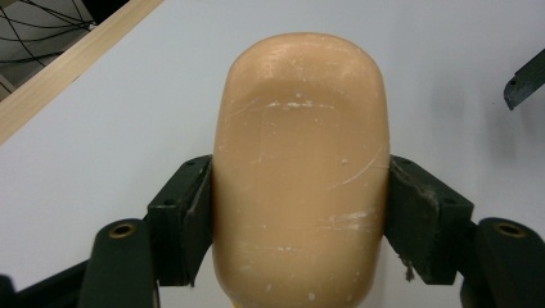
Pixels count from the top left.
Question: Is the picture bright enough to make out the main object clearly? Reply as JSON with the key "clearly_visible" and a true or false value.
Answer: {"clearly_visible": true}

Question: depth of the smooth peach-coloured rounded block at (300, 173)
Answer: 0.082 m

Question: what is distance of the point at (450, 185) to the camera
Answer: 0.213 m

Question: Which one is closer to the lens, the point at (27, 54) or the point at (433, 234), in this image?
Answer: the point at (433, 234)

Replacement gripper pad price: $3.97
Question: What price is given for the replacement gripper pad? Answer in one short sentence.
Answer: The replacement gripper pad is priced at $3.97.

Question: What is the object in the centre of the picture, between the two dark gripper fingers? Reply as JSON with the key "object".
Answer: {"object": "smooth, rounded peach-coloured block with scuff marks"}

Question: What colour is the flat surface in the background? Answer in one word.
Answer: White

